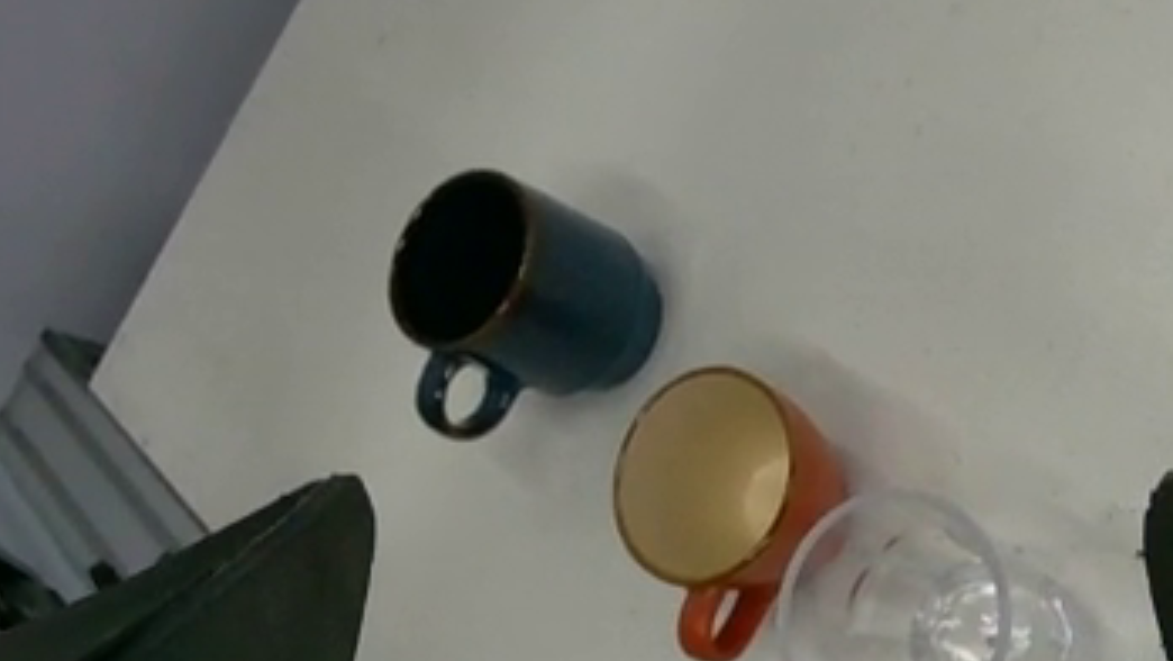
- Nudge the dark blue mug a little rightward in the picture: are the orange cup and the dark blue mug then closer together or further apart?
= closer together
- If the orange cup were mistakenly moved to exactly where the dark blue mug is, would it shift to the right or left?
= left
- If the photo is trimmed a little at a time from the top, which of the dark blue mug or the orange cup gets cut off first?
= the dark blue mug
